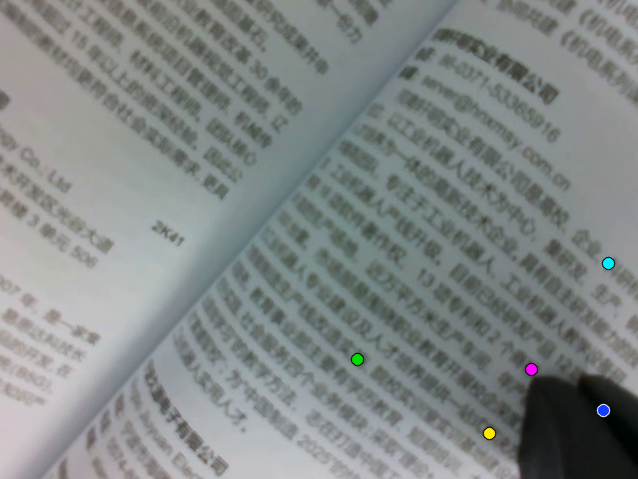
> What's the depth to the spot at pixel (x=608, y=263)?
12.2 centimeters
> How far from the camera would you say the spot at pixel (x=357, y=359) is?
12.3 centimeters
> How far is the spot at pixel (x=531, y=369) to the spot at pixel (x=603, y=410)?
1.8 centimeters
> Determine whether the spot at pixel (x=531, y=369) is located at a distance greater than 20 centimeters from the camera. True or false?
false
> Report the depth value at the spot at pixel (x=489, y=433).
12.0 centimeters
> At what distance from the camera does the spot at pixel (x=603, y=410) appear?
10.3 centimeters
